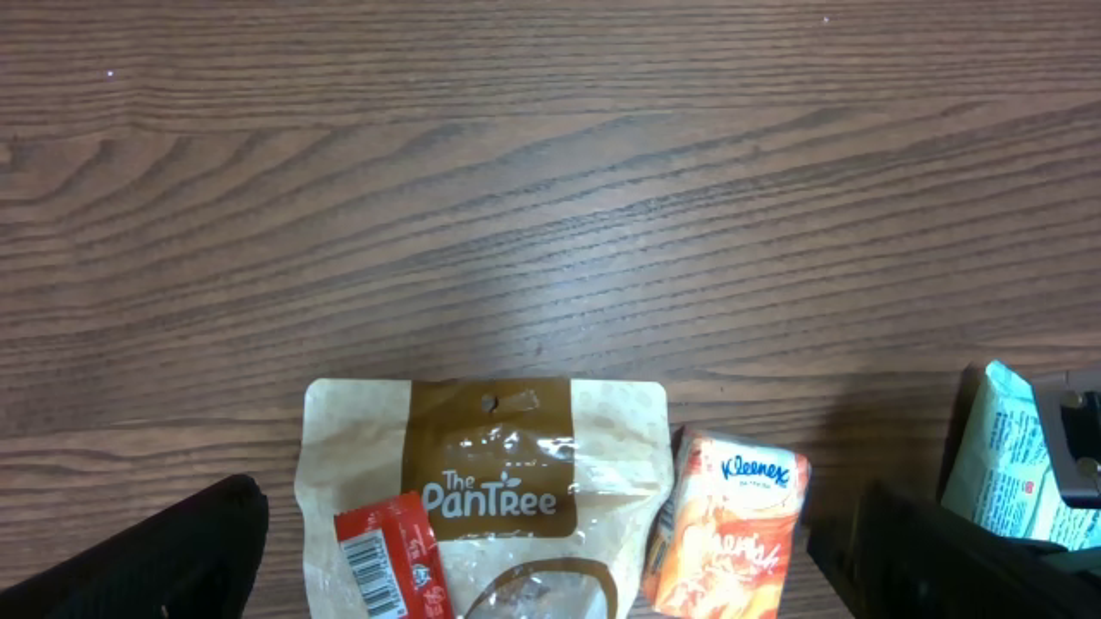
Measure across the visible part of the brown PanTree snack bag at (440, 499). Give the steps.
Real span ~ 14.9 cm
Opposite edges: (296, 499), (664, 499)
Span in the image = 664 - 296 = 368 px
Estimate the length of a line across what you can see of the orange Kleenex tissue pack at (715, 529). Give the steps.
Real span ~ 5.1 cm
Opposite edges: (672, 519), (792, 548)
Span in the image = sqrt((792 - 672)**2 + (548 - 519)**2) = 123 px
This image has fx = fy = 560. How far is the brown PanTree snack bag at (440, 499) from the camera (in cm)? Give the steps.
Distance from the camera = focal length * real span / span in the image = 560 * 14.9 / 368 = 22.7 cm
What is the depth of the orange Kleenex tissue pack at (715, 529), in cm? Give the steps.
Distance from the camera = focal length * real span / span in the image = 560 * 5.1 / 123 = 23.2 cm
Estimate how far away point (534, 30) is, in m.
0.256
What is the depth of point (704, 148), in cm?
26.1
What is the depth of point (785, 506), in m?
0.227
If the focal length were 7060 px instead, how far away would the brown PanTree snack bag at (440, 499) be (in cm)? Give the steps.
Distance from the camera = focal length * real span / span in the image = 7060 * 14.9 / 368 = 285.9 cm
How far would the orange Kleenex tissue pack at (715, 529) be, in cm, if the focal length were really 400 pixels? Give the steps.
Distance from the camera = focal length * real span / span in the image = 400 * 5.1 / 123 = 16.6 cm
